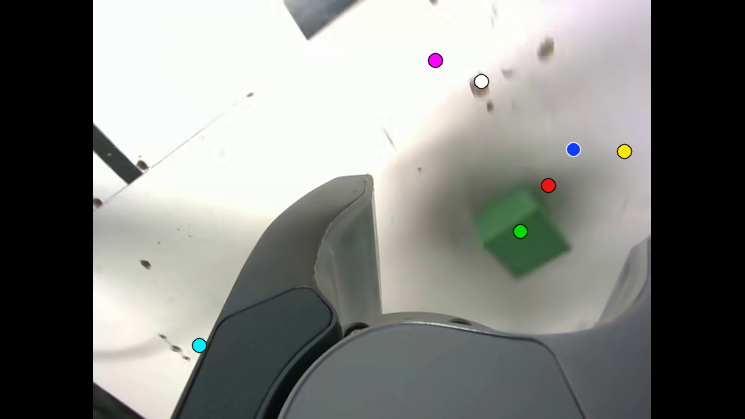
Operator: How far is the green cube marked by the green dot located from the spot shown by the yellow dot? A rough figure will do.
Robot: 85 mm.
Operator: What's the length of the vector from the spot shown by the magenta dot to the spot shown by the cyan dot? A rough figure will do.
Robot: 362 mm.
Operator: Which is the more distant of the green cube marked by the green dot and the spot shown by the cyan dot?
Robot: The spot shown by the cyan dot.
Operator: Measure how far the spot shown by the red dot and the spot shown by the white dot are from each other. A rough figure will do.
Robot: 86 mm.
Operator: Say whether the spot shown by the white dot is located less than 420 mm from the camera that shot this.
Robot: Yes.
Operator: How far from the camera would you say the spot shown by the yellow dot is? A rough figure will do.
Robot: 215 mm.
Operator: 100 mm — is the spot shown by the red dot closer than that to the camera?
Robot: No.
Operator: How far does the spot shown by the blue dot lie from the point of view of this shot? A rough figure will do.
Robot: 218 mm.
